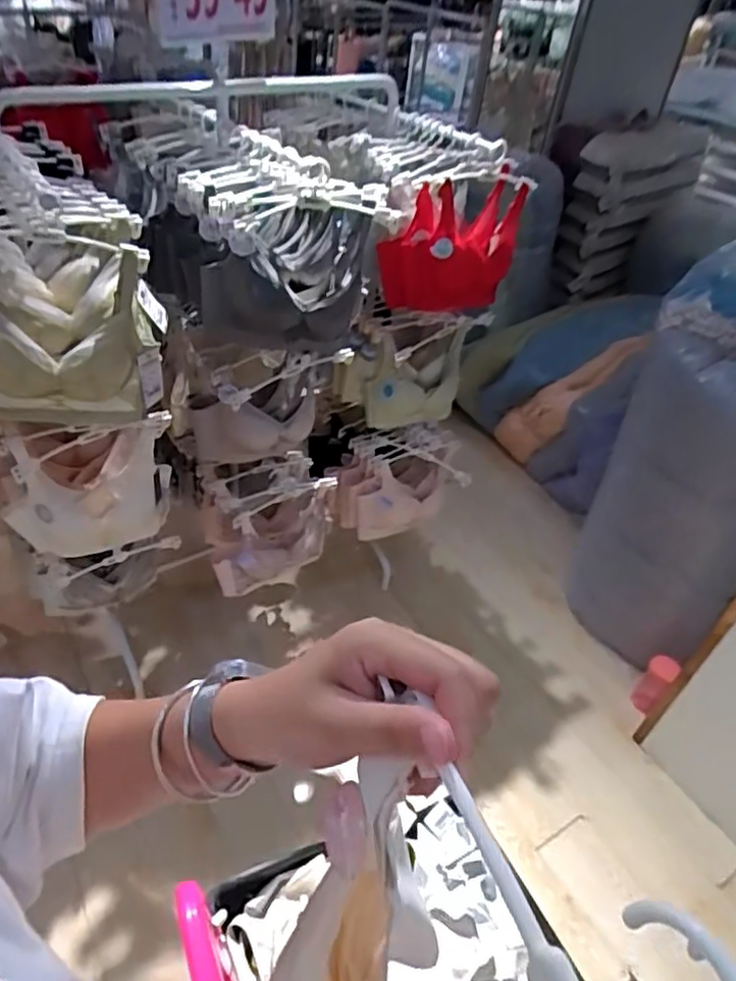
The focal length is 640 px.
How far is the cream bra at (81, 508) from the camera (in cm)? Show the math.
Opposite edges: (9, 482), (168, 482)
Physical size ≈ 28.4 cm
Size in pixels = 168 - 9 = 159 px
Depth = focal length * physical size / size in pixels = 640 * 28.4 / 159 = 114.3 cm
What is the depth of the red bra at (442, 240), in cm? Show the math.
Opposite edges: (376, 245), (515, 245)
Physical size ≈ 27.5 cm
Size in pixels = 515 - 376 = 139 px
Depth = focal length * physical size / size in pixels = 640 * 27.5 / 139 = 126.6 cm
